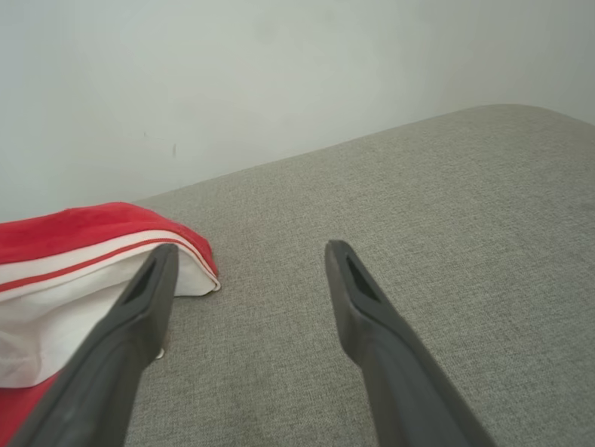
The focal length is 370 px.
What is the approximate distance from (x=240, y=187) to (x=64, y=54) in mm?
314

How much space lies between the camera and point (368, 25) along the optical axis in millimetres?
486

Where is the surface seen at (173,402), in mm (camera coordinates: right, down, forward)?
(-62, 90, 182)

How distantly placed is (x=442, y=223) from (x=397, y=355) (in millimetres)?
195

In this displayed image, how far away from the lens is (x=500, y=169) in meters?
0.30

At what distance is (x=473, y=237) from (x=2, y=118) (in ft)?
1.91

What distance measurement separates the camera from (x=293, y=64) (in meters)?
0.50

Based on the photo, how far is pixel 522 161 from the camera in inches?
12.08

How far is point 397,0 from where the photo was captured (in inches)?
18.75

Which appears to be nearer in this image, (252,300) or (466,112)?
(252,300)

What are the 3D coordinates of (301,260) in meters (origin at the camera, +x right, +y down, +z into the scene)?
(0.002, 0.025, 0.248)

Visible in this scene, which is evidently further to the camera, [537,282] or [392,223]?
[392,223]

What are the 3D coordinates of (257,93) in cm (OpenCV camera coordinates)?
(-5.5, -18.1, 50.8)

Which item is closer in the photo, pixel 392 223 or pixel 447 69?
pixel 392 223

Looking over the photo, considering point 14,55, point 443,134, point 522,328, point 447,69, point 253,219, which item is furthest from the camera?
point 447,69

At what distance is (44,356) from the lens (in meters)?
0.18

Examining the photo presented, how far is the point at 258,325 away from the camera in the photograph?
8.29 inches

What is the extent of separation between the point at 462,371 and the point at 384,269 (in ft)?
0.23

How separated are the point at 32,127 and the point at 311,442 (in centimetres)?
54.2

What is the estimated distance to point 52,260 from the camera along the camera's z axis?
17.5cm

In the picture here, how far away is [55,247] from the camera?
0.586 ft

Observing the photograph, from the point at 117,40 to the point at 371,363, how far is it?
513 millimetres

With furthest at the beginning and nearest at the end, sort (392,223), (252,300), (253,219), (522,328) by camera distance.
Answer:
(253,219), (392,223), (252,300), (522,328)
